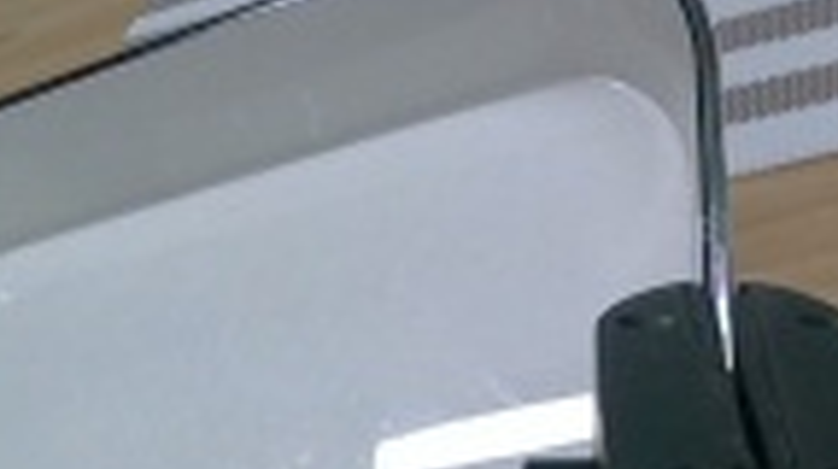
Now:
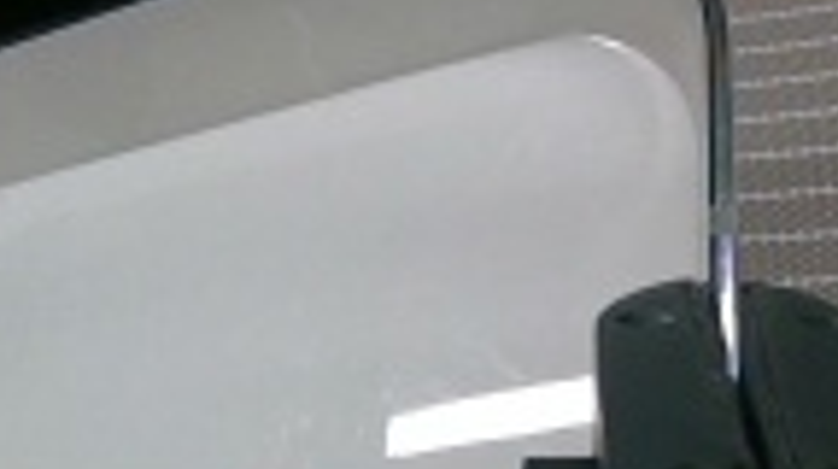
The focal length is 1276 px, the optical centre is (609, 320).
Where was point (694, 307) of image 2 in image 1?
on the gripper
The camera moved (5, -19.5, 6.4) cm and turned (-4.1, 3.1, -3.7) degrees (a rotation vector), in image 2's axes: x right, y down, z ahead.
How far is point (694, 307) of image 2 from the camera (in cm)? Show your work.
Match in image 1: it moves with the camera, so can't triangulate
Estimated depth ≈ 10.1 cm
